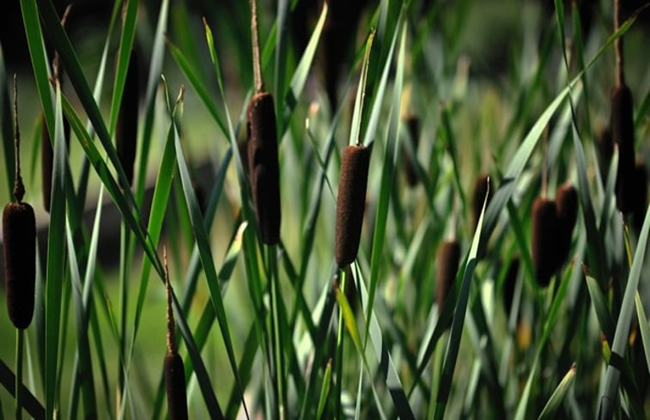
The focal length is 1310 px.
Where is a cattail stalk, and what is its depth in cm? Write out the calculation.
Position in the image: (351, 203)
Opposite edges: (343, 267), (357, 144)
Apparent span = √((357 - 343)² + (267 - 144)²) = 124 px
Actual span ≈ 13.5 cm
Distance = focal length × actual span / apparent span = 1310 × 13.5 / 124 = 142.6 cm
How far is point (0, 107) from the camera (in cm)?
160.1
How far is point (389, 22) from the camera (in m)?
1.548
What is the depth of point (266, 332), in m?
1.647
